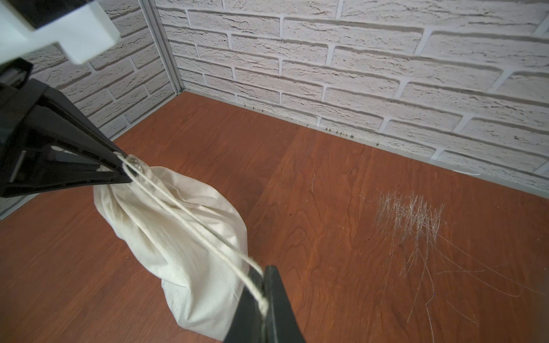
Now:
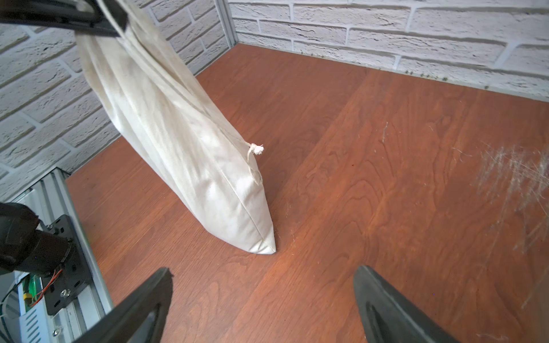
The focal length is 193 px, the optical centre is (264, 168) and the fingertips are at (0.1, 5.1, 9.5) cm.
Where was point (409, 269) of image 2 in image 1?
[336, 305]
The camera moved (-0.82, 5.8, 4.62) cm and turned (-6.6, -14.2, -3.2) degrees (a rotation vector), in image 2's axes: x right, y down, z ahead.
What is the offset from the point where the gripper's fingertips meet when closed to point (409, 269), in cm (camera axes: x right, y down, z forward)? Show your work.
Same point in image 1: (336, 305)
Lens distortion: small
With the camera's turn undone = (336, 305) rotated by (6.6, 14.2, 3.2) degrees = (381, 293)
Disparity in x = 381 - 409 = -28 px
Pixels from centre = 381 - 264 = 117 px
Depth = (focal length × move right - pixels from centre × move ahead) / disparity = (193 × (-0.82) - 117 × 4.62) / (-28) = (-158.26 - 540.54) / (-28) = -698.8 / (-28) = 25.0 cm
Right of the camera ≈ 18.8 cm
Down from the camera ≈ 12.2 cm
Offset = (right, down, depth) - fingertips = (18.8, 12.2, 25.0) - (0.1, 5.1, 9.5) = (18.7, 7.1, 15.5) cm
Is that point where the fingertips would close? no
